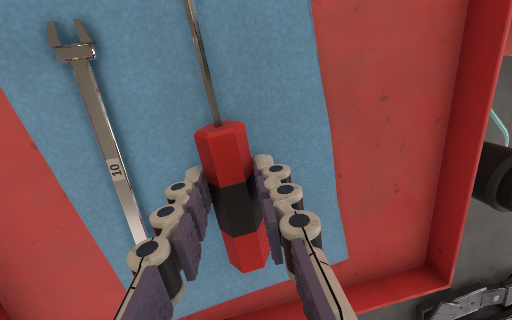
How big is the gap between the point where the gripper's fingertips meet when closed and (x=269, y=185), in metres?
0.03

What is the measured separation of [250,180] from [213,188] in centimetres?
2.3

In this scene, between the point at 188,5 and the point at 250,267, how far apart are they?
0.15 m

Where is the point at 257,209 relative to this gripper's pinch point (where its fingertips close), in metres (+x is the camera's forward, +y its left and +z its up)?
(0.013, -0.015, -0.014)

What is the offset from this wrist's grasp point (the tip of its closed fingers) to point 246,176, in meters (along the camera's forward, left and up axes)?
(-0.001, -0.009, 0.008)

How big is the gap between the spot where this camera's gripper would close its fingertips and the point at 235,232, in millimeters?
28

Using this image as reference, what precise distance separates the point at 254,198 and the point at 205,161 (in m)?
0.04

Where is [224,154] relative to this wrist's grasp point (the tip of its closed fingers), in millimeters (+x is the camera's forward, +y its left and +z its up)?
(-10, 3, 21)

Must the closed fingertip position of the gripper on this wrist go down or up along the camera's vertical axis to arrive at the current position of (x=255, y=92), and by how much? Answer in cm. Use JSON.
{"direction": "up", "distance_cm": 6.6}

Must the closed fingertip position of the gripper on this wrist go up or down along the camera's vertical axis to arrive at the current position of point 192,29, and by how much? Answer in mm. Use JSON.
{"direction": "up", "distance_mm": 82}

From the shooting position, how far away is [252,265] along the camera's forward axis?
0.550ft

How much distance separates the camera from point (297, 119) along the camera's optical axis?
0.19m

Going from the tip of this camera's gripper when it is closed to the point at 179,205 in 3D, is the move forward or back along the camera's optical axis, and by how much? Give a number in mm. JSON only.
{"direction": "back", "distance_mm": 31}

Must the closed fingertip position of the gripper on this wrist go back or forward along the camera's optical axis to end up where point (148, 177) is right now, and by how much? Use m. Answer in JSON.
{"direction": "forward", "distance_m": 0.037}

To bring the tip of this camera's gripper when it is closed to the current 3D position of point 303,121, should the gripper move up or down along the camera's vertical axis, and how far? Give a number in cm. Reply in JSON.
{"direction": "up", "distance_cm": 4.7}

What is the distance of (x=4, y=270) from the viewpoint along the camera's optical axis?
0.19 m

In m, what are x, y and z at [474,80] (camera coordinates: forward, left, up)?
(0.199, -0.172, 0.063)

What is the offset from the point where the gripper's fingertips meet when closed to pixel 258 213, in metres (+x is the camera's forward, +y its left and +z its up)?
(0.015, -0.016, -0.017)

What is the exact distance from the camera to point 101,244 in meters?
0.20

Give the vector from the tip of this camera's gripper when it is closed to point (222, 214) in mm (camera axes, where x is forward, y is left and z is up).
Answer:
(7, 6, -16)
